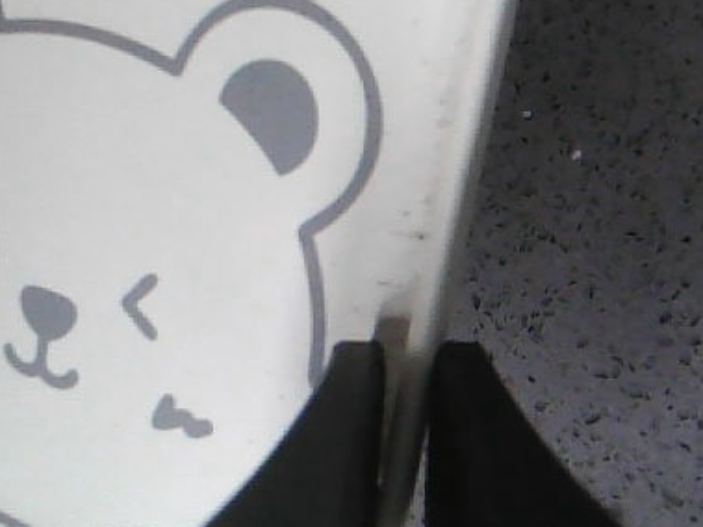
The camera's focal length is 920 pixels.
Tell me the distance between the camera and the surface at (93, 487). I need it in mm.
157 mm.
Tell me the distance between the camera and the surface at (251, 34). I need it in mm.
134 mm.
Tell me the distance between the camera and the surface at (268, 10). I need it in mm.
133 mm.
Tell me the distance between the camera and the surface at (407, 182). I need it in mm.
127 mm.
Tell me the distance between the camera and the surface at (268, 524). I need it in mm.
77 mm.
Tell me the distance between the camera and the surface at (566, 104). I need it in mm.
214 mm.
